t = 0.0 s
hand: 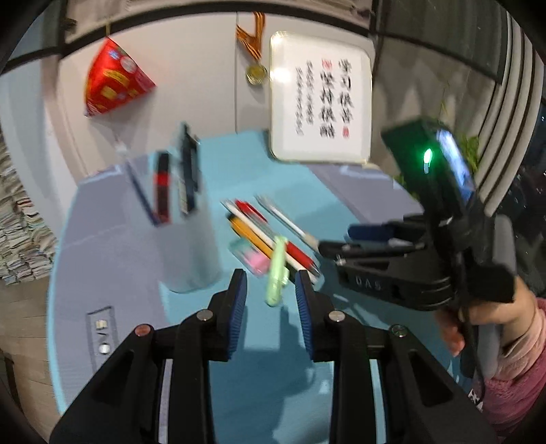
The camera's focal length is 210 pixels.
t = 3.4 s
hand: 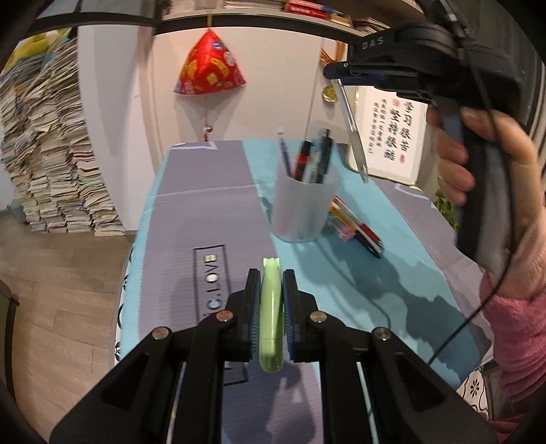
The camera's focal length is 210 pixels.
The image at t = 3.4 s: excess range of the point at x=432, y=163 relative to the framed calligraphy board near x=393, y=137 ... 35.8cm
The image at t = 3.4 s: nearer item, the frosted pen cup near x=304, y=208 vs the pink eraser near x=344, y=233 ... the frosted pen cup
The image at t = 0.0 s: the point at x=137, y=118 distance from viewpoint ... 44.4cm
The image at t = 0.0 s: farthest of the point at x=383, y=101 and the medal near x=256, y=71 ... the point at x=383, y=101
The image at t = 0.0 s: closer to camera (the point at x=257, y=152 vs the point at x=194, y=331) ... the point at x=194, y=331
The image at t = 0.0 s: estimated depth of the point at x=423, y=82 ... 48.9cm
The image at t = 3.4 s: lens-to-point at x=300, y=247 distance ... 27.1cm
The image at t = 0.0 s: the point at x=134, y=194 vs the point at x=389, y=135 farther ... the point at x=134, y=194
